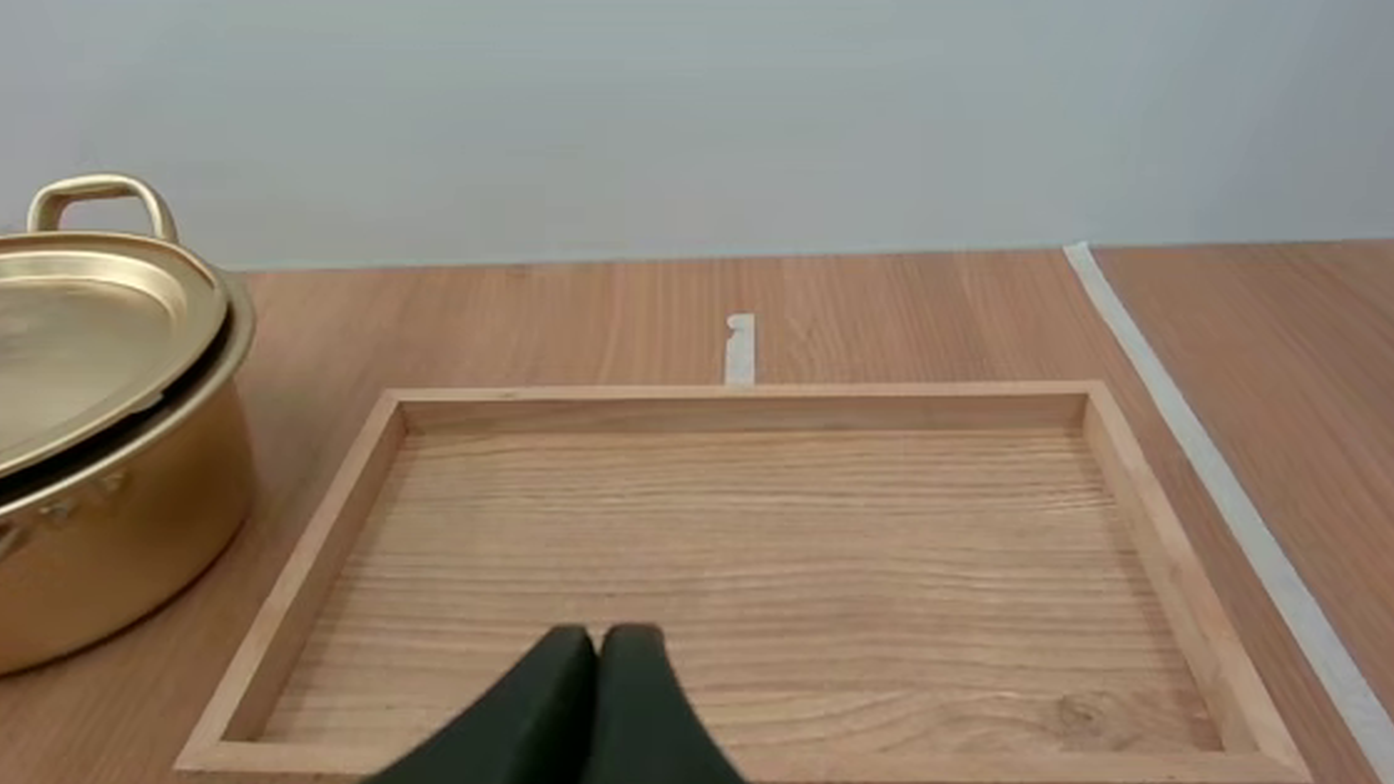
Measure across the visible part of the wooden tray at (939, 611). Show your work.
Real span ≈ 25.7 cm
Opposite edges: (267, 603), (1222, 615)
Span in pixels = √((1222 - 267)² + (615 - 603)²) = 955 px
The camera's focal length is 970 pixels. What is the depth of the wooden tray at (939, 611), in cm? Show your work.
Distance from the camera = focal length · real span / span in pixels = 970 · 25.7 / 955 = 26.1 cm
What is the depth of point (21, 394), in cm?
26.9
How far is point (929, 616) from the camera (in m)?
0.273
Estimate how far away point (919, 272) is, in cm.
45.6
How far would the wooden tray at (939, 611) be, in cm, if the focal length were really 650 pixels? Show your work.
Distance from the camera = focal length · real span / span in pixels = 650 · 25.7 / 955 = 17.5 cm
